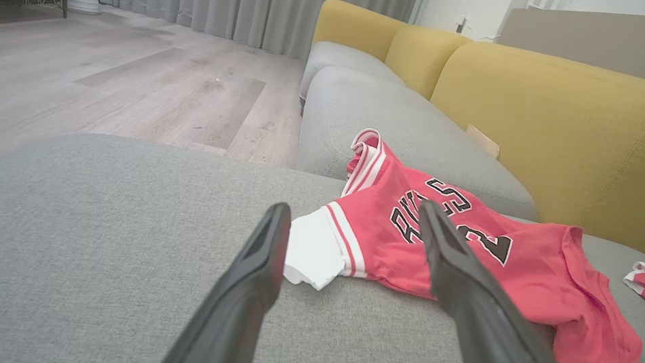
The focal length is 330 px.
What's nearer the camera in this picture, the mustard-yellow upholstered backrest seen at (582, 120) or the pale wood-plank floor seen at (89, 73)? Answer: mustard-yellow upholstered backrest
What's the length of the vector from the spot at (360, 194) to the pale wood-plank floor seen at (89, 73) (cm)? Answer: 177.6
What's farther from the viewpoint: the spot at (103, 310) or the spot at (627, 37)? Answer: spot at (627, 37)
